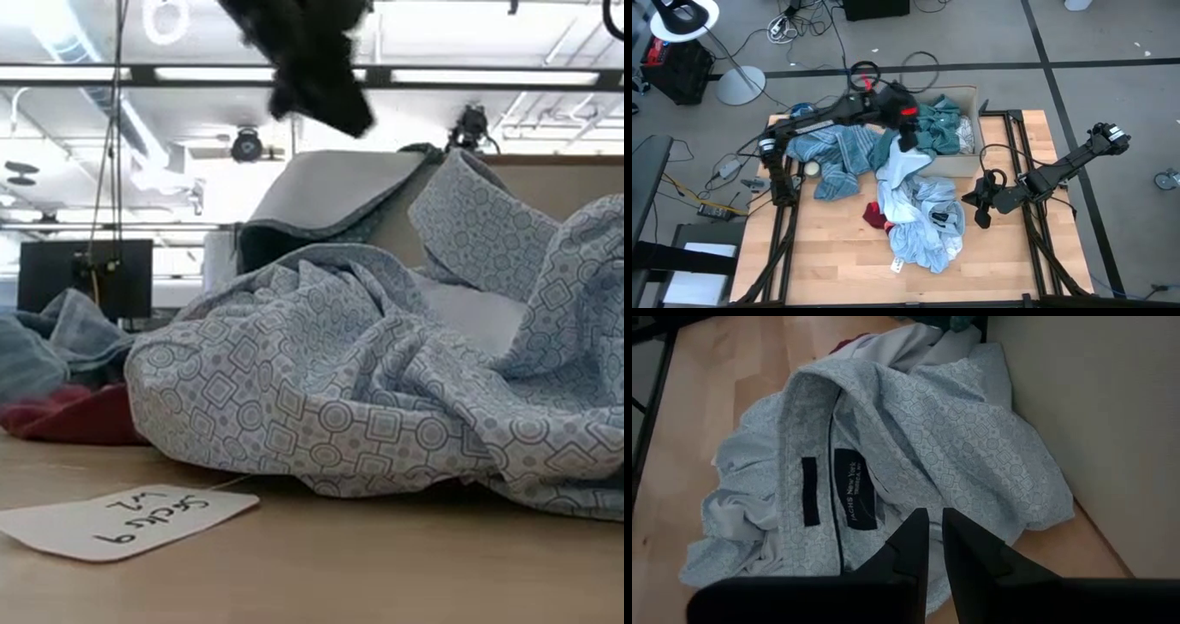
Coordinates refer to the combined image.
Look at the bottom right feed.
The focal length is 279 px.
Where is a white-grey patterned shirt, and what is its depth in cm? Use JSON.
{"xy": [889, 436], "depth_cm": 16.5}
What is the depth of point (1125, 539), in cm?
20.2
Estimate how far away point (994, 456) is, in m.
0.18
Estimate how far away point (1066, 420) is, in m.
0.22
